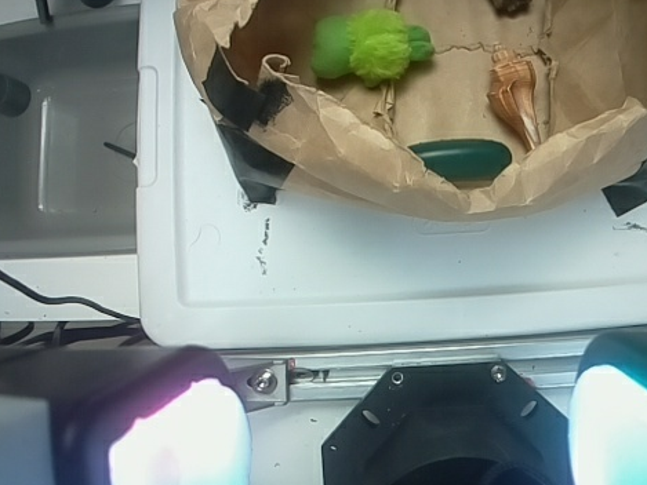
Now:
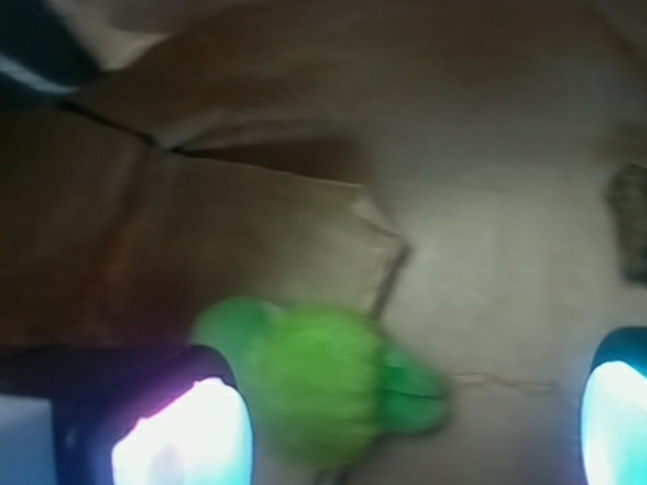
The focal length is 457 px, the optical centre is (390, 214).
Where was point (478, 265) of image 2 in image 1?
out of view
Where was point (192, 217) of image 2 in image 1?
[277, 2]
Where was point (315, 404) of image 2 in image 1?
[382, 43]
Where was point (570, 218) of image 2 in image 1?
out of view
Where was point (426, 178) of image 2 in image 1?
out of view
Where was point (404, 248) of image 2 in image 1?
out of view
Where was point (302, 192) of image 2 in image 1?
out of view
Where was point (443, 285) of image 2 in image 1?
[420, 10]
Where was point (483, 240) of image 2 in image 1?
out of view
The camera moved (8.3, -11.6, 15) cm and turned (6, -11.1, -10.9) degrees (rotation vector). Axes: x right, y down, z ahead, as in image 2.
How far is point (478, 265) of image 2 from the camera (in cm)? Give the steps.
Same point in image 1: out of view, so can't triangulate
Depth by eye ~ 14.9 cm
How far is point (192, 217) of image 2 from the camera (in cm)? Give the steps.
Same point in image 1: (277, 2)
Lens distortion: small
Without the rotation = (277, 2) rotated by (-6, 11.1, 10.9) degrees = (405, 53)
Parallax in x = 405 - 192 = 213 px
Pixels from centre = 405 - 390 = 15 px
Depth = (focal length * move right - pixels from centre * move ahead) / parallax = (457 * 8.3 - 15 * 15) / 213 = (3793.1 - 225) / 213 = 3568.1 / 213 = 16.8 cm
